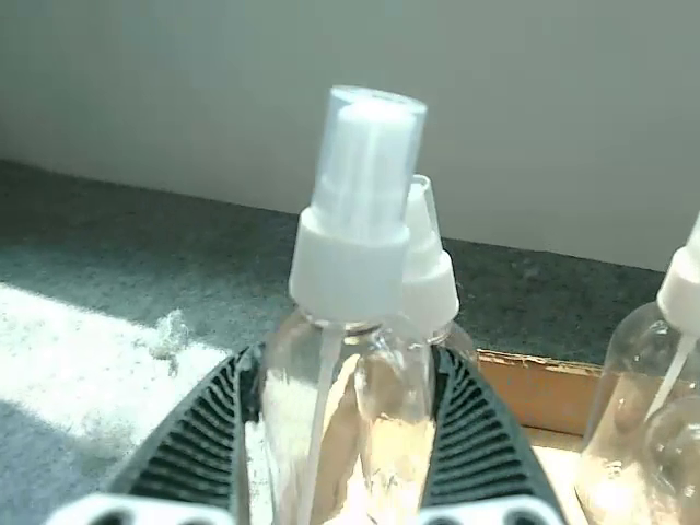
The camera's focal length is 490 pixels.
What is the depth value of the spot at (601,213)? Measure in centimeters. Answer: 31.8cm
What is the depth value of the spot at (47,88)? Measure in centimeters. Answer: 44.4cm
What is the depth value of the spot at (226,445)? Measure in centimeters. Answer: 9.1cm
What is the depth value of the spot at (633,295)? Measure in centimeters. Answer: 30.6cm
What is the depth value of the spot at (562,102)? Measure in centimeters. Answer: 29.0cm
